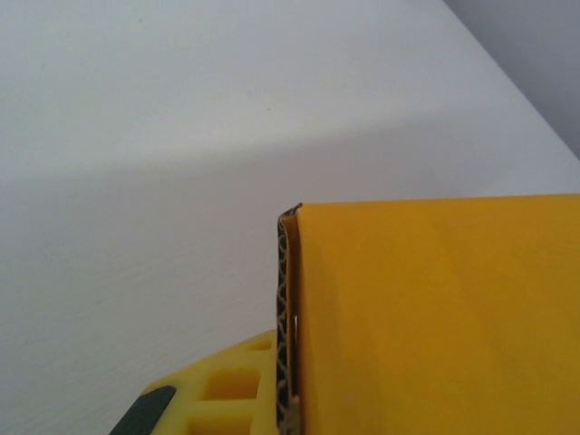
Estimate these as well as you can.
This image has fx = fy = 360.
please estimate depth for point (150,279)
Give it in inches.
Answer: around 6.8 in
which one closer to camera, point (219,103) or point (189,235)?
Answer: point (189,235)
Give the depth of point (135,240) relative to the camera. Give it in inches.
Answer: around 7.0 in
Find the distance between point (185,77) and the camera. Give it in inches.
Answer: around 9.9 in
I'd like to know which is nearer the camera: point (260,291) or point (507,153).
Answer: point (260,291)
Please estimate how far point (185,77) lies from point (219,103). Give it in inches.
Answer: around 1.2 in
